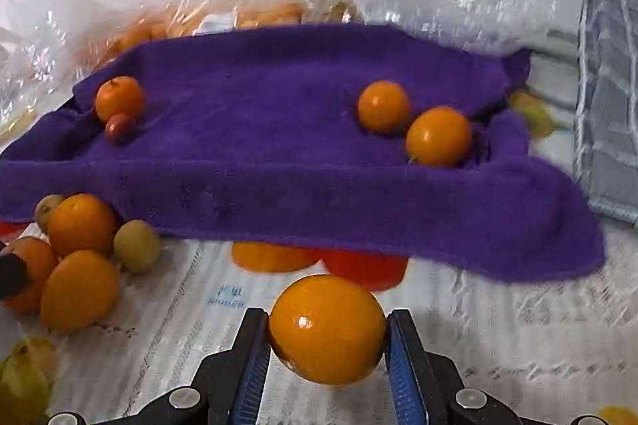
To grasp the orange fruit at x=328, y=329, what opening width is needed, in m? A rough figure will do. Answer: 0.03 m
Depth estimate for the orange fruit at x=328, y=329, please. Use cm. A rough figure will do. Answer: 10 cm
